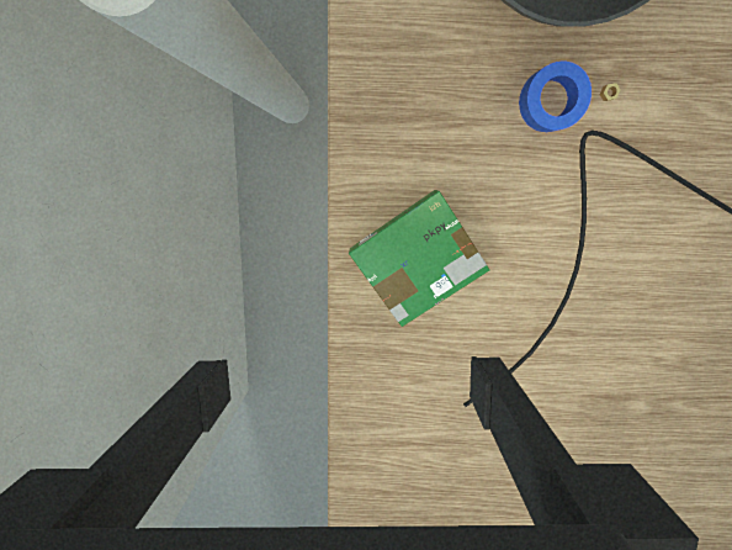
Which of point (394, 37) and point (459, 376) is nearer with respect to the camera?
point (394, 37)

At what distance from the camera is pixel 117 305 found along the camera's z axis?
0.546m

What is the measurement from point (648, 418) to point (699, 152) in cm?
27.9

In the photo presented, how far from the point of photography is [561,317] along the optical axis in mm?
383

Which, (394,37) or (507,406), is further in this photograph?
(394,37)

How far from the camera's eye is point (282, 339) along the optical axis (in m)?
1.116

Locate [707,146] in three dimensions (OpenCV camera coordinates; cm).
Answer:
(31.3, -11.8, 33.8)

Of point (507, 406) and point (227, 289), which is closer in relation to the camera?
point (507, 406)

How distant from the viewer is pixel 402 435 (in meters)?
0.422

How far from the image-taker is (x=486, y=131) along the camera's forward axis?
1.109ft

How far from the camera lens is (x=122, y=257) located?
55.2cm

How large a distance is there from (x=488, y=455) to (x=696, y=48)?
0.439 m

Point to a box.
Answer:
(419, 258)

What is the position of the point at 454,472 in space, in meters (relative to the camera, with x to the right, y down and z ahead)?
(0.100, 0.224, 0.433)

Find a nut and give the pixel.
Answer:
(613,88)

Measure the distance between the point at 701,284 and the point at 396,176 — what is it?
324mm

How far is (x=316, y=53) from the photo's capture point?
0.918 metres

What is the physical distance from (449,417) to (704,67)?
405 millimetres

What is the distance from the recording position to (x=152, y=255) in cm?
62.6
